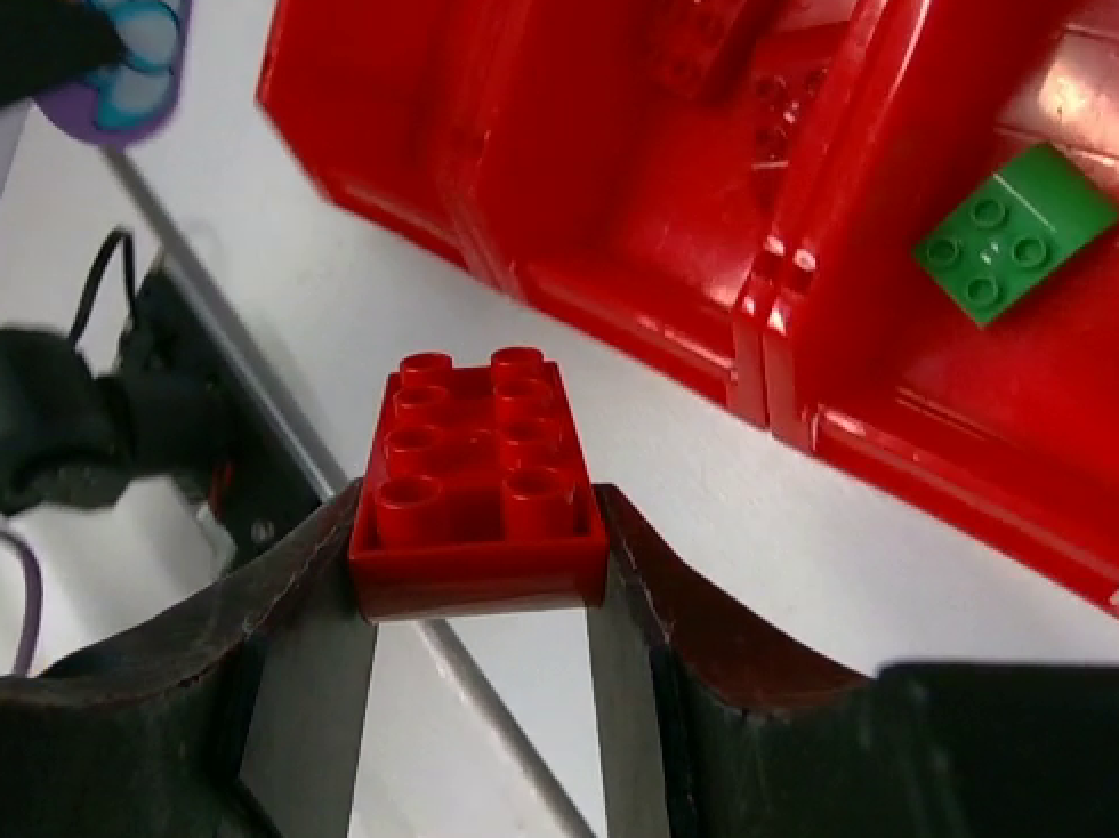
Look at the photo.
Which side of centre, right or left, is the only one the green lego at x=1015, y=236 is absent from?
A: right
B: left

B

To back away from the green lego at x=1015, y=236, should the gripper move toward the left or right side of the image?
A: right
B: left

B

